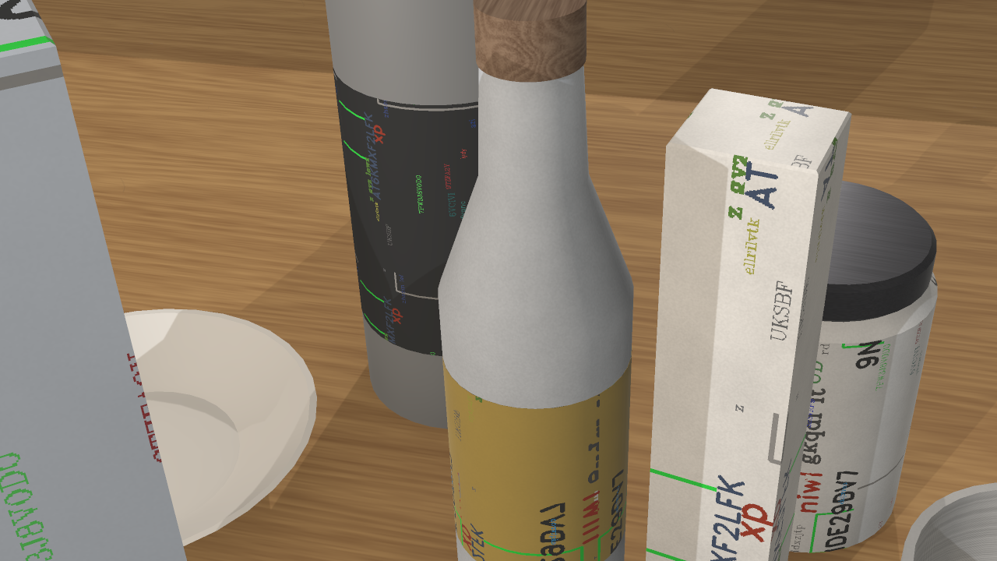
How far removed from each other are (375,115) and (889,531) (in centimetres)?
25.3

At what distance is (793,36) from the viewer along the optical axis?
861 mm

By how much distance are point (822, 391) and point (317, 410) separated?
231 millimetres

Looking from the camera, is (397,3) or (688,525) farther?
(397,3)

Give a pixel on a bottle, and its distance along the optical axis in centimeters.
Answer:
(536, 309), 35.0 centimeters

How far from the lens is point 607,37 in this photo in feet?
2.852

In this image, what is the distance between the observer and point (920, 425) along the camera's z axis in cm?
52.5

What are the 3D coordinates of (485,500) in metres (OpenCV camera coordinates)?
(-0.004, 0.071, 0.396)

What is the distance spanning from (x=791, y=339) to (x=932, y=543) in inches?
3.57

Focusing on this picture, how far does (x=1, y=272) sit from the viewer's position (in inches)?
6.82

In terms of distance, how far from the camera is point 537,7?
32.0cm

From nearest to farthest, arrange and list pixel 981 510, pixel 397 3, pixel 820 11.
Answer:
pixel 981 510
pixel 397 3
pixel 820 11

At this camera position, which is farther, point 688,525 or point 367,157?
point 367,157

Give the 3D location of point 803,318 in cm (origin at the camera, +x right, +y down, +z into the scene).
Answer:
(8.5, 1.1, 34.4)

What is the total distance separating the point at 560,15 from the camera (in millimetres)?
315

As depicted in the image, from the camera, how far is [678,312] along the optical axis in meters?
0.355

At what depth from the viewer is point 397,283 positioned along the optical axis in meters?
0.497

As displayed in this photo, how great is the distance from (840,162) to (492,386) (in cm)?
11.8
